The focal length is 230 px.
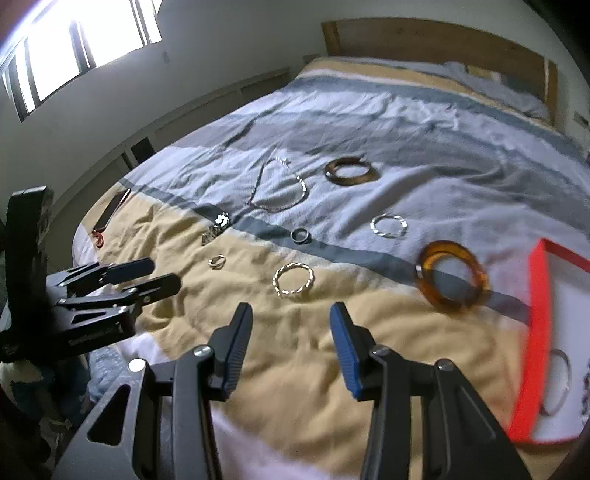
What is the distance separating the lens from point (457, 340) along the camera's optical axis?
13.3 centimetres

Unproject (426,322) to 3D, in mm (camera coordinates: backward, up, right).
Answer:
(-153, -60, 109)

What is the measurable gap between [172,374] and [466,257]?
0.249 metres

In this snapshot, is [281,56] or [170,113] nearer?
[170,113]

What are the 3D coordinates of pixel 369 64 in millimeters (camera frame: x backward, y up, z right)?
(-969, 1104, 466)

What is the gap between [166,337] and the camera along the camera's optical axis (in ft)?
0.659

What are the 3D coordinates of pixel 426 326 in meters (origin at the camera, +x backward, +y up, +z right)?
(-0.150, -0.063, 0.108)

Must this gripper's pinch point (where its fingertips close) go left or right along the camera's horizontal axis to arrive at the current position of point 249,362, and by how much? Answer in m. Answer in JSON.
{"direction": "left", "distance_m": 0.035}

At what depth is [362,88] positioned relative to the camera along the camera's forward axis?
765 millimetres

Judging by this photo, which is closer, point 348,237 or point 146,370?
point 146,370

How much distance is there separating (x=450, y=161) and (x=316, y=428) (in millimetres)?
410

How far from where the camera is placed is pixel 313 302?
7.67 inches

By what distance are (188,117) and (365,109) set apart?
3.814ft

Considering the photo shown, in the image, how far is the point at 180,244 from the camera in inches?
11.42

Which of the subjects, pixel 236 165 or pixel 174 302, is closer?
pixel 174 302

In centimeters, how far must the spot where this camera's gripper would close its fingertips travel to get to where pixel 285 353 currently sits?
5.9

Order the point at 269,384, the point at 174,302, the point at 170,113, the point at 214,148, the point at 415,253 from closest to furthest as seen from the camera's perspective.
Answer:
the point at 269,384
the point at 415,253
the point at 174,302
the point at 214,148
the point at 170,113

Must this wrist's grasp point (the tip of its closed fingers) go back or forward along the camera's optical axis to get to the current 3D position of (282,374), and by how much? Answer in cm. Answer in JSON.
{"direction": "forward", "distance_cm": 2.2}

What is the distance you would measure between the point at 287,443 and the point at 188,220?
31.2cm

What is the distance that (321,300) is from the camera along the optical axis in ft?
0.639

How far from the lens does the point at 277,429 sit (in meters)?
0.121

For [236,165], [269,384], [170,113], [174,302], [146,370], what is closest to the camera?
[146,370]

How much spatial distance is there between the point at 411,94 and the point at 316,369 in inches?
38.65

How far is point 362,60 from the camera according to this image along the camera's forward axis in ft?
3.348

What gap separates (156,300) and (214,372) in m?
0.111

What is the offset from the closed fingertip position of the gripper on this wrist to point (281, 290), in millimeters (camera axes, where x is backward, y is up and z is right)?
(-77, -2, -11)

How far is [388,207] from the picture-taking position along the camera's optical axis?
0.824 feet
